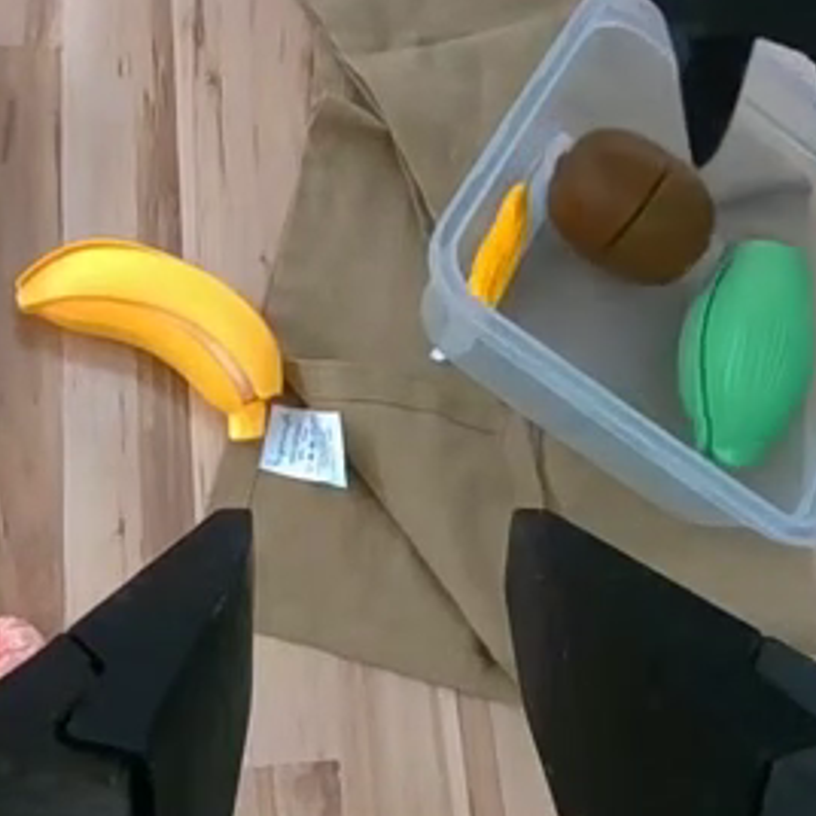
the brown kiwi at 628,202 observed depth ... 385 mm.
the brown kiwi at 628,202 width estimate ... 48 mm.
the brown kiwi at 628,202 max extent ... 69 mm.
